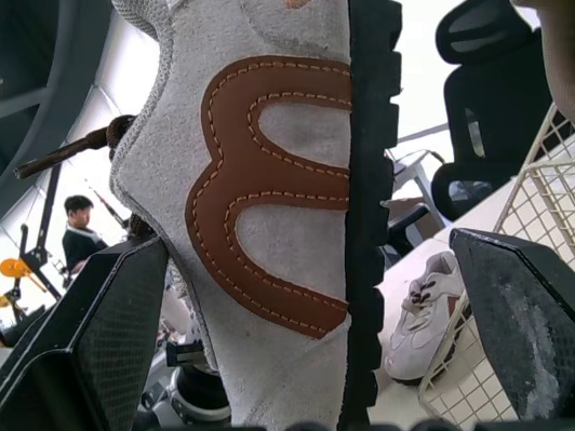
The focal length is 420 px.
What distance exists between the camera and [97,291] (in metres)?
0.070

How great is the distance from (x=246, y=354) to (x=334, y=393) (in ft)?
0.082

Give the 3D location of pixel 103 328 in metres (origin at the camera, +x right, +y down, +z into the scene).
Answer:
(-0.030, 0.018, 0.068)

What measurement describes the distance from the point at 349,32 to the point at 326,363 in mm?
83

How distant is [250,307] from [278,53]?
0.062 metres

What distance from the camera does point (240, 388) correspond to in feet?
0.355

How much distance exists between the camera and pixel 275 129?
104mm

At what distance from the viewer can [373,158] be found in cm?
10.9

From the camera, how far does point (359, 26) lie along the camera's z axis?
0.106 metres

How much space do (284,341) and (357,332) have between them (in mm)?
19

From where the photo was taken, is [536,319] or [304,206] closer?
[536,319]

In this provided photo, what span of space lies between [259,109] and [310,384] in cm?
7.0

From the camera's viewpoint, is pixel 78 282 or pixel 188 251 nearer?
pixel 78 282

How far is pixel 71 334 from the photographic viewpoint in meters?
0.062

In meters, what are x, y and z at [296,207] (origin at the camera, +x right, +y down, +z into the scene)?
(0.002, -0.002, 0.105)

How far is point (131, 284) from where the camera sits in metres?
0.079

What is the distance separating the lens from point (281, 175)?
103 mm

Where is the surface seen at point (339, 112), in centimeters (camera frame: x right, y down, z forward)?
(1.3, -2.6, 10.7)

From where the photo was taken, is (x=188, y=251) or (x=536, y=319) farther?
(x=188, y=251)

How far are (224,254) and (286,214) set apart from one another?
1.8 cm

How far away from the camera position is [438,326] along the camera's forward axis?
44.5 centimetres
